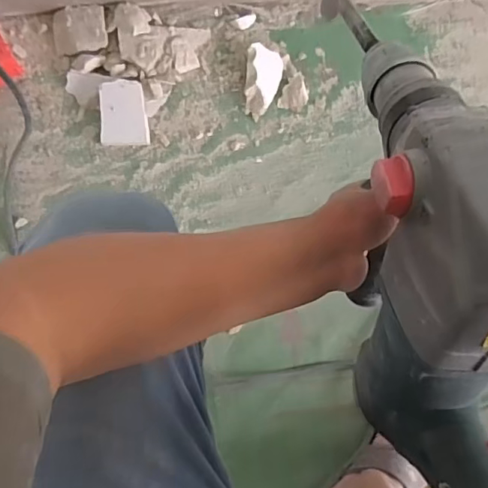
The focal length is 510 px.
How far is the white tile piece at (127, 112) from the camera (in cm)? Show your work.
Edge pixels: (124, 79), (124, 146)
True span ≈ 9.5 cm
Span in the image = 146 - 79 = 67 px
Depth = focal length * true span / span in the image = 510 * 9.5 / 67 = 72.3 cm
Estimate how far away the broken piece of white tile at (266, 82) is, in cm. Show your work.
Edge pixels: (262, 44), (255, 122)
True span ≈ 11.6 cm
Span in the image = sqrt((262 - 255)^2 + (122 - 44)^2) = 78 px
Depth = focal length * true span / span in the image = 510 * 11.6 / 78 = 75.8 cm
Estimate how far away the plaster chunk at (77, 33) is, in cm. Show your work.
Edge pixels: (52, 31), (106, 32)
True span ≈ 7.7 cm
Span in the image = sqrt((106 - 52)^2 + (32 - 31)^2) = 54 px
Depth = focal length * true span / span in the image = 510 * 7.7 / 54 = 72.7 cm
